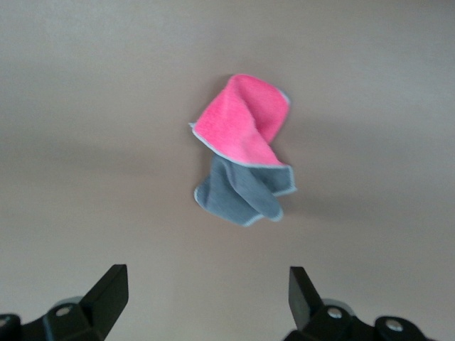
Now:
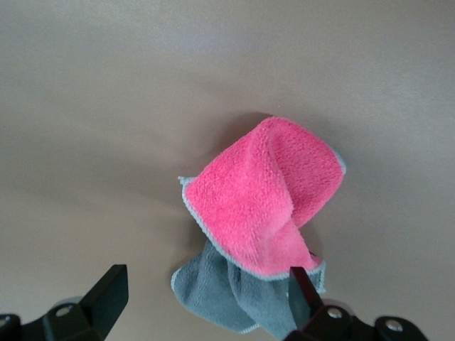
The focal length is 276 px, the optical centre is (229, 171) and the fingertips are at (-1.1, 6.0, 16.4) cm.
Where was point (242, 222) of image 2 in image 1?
[228, 133]
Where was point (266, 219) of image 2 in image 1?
[240, 127]
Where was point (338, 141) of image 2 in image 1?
[282, 83]
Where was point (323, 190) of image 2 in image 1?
[277, 115]
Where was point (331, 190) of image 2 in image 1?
[282, 114]
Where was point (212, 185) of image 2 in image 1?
[209, 120]
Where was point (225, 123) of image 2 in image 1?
[210, 85]
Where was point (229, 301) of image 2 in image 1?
[233, 200]
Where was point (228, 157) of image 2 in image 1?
[216, 102]
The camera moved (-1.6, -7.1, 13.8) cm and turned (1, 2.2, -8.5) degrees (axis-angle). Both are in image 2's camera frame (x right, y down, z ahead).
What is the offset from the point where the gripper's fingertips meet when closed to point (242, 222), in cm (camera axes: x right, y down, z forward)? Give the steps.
Match in image 1: (228, 133)
Lens distortion: small
Corrected for the turn = (228, 133) rotated by (-1, -2.2, 8.5) degrees = (223, 137)
Parallax in y = 137 - 222 = -85 px
Pixels from centre = 137 - 171 = -34 px
Depth = (focal length * move down - pixels from centre * move ahead) / parallax = (276 * (-7.1) - (-34) * 13.8) / (-85) = (-1959.6 - (-469.2)) / (-85) = -1490.4 / (-85) = 17.5 cm
Right of the camera = (x - centre x) * depth / focal length = (242 - 229) * 17.5 / 276 = 0.8 cm
Down from the camera = (y - centre y) * depth / focal length = (222 - 171) * 17.5 / 276 = 3.2 cm
Offset = (right, down, depth) - fingertips = (0.8, 3.2, 17.5) - (-1.1, 6.0, 16.4) = (1.9, -2.8, 1.1) cm
Is that point where the fingertips would close? no
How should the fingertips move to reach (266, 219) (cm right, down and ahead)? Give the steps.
Match in image 1: (240, 127)
Lens distortion: small
Corrected for the turn = (240, 127) rotated by (-1, -2.2, 8.5) degrees = (235, 133)
Parallax in y = 133 - 219 = -86 px
Pixels from centre = 133 - 171 = -38 px
Depth = (focal length * move down - pixels from centre * move ahead) / parallax = (276 * (-7.1) - (-38) * 13.8) / (-86) = (-1959.6 - (-524.4)) / (-86) = -1435.2 / (-86) = 16.7 cm
Right of the camera = (x - centre x) * depth / focal length = (266 - 229) * 16.7 / 276 = 2.2 cm
Down from the camera = (y - centre y) * depth / focal length = (219 - 171) * 16.7 / 276 = 2.9 cm
Offset = (right, down, depth) - fingertips = (2.2, 2.9, 16.7) - (-1.1, 6.0, 16.4) = (3.3, -3.1, 0.3) cm
Is that point where the fingertips would close? no
